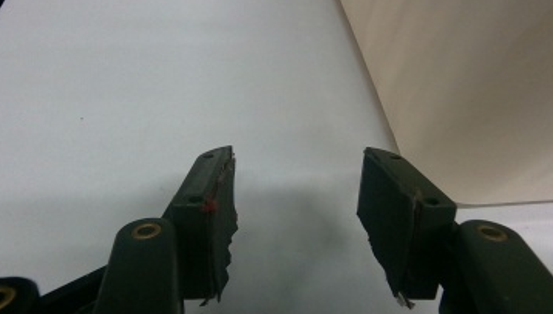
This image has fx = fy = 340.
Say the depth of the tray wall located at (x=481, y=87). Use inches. around 3.9 in
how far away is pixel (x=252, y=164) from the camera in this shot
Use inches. around 5.5 in
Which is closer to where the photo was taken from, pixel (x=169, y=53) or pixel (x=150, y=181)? pixel (x=150, y=181)
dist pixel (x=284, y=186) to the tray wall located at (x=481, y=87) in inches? around 2.9 in
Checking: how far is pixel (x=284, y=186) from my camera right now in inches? around 5.3 in
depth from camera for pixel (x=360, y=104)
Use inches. around 6.5 in
